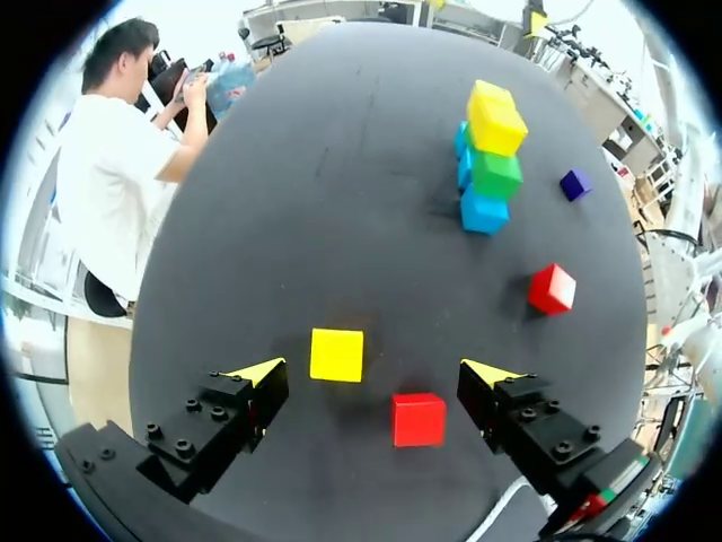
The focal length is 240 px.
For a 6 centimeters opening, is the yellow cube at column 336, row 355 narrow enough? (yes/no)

yes

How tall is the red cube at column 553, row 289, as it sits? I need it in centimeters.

3.0 centimeters

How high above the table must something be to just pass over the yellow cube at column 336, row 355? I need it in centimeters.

3.0 centimeters

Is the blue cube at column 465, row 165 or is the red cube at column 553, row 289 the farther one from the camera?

the blue cube

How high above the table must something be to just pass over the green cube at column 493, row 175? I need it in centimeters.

6.1 centimeters

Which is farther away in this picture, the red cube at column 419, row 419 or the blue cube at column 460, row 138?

the blue cube

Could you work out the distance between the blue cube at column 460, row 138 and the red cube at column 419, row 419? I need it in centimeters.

24.7 centimeters

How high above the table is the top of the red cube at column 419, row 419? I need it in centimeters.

3.0 centimeters

